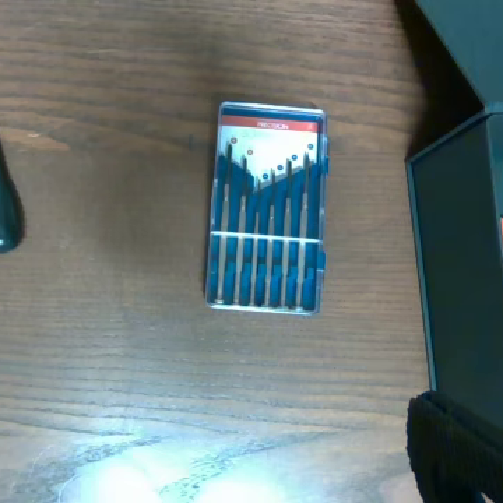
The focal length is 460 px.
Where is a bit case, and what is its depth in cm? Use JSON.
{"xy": [270, 162], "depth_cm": 29.5}
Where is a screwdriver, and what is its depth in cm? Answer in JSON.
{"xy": [0, 224], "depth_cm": 27.1}
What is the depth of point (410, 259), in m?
0.297
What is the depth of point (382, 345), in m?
0.289
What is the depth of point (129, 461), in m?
0.275
